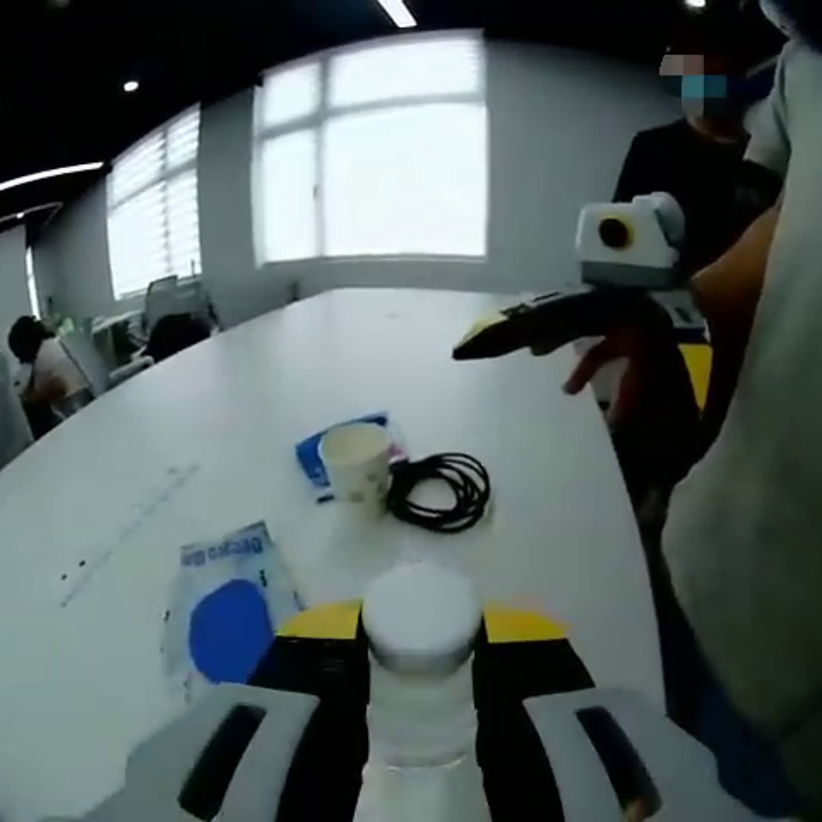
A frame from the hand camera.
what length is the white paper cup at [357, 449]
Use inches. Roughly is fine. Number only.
3
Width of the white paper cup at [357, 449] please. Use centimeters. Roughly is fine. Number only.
6
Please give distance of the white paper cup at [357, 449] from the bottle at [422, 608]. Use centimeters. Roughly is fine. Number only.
29
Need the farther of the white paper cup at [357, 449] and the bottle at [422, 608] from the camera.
white paper cup
